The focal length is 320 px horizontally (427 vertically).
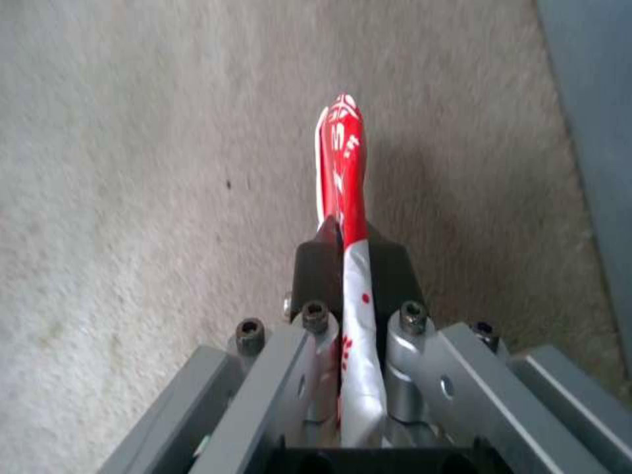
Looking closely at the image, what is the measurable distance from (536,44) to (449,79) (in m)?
0.05

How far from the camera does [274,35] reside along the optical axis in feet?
0.78

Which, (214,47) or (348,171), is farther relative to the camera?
(214,47)

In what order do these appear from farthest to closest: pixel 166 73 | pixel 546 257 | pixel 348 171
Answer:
pixel 166 73
pixel 546 257
pixel 348 171

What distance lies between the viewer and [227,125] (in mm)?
238

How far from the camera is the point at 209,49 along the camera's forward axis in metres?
0.24

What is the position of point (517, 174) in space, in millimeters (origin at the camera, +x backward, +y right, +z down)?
(-201, 128, -30)

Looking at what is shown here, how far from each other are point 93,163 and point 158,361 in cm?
13.2

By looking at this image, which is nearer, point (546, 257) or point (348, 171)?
point (348, 171)

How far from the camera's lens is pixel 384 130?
21.7 cm

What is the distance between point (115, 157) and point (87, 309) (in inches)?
3.62

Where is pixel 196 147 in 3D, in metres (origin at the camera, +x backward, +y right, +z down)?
(-0.241, -0.090, -0.051)

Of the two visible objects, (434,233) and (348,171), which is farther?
(434,233)

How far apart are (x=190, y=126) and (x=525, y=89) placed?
23.4cm

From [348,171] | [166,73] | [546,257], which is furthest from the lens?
[166,73]

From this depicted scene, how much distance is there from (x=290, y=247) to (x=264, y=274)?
24mm

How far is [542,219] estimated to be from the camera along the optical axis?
7.71 inches

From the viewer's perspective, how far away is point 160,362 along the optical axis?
234 mm

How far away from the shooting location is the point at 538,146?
7.80 inches

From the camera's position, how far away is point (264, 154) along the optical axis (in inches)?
9.11

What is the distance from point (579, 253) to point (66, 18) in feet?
1.34

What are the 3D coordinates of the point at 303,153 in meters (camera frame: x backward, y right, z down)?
(-0.226, -0.009, -0.044)

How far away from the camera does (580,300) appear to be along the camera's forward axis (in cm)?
18.7
